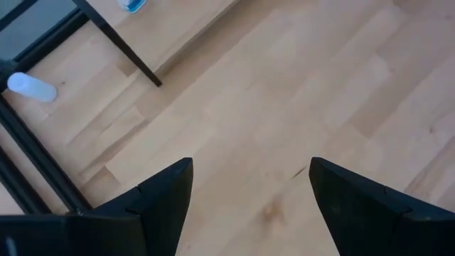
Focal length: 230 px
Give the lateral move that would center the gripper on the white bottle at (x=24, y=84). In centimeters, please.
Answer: 34.0 centimeters to the left.
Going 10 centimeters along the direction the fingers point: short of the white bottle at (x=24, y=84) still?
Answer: Yep.
